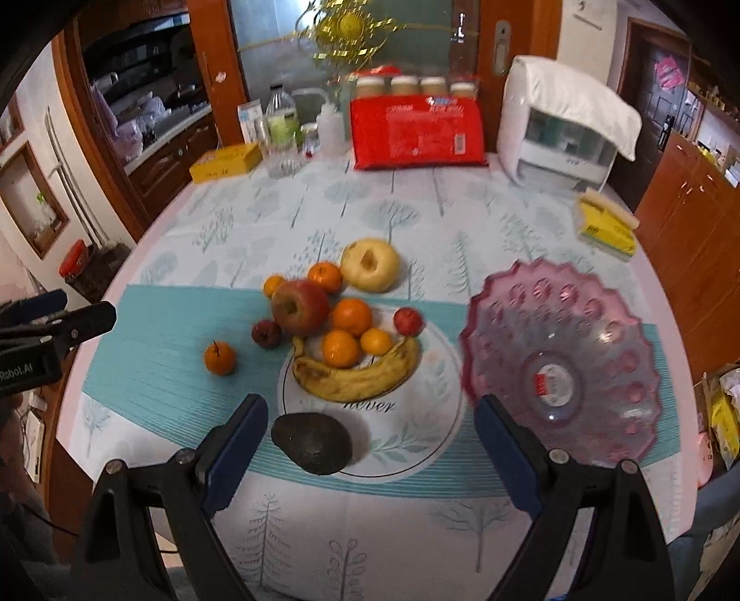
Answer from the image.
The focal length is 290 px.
Looking at this photo, what's the depth of the yellow tissue pack at x=606, y=226?
It's about 36.7 centimeters away.

In terms of distance to the camera, which is greater: the dark avocado at x=311, y=443 or the banana at x=356, y=377?
Farther: the banana

Compute the norm of the vector from the yellow tissue pack at x=606, y=226 to the big red apple at x=299, y=307.
I'd say 54.0 centimeters.

What's farther from the viewpoint: the yellow box at x=225, y=162 or the yellow pear at x=370, y=265?
Looks like the yellow box.

the depth at the big red apple at x=299, y=307?
It's about 28.7 centimeters away.

What's the camera depth reading for the lone orange at x=220, y=358?
Close to 28.6 centimeters.

I wonder if the white round mat at x=416, y=430 is further away from the camera than the red package at x=416, y=133. Write 1 for yes and 0 for no.
0

Tell me the distance from the camera to point x=568, y=437.
It's about 23.9 centimeters away.

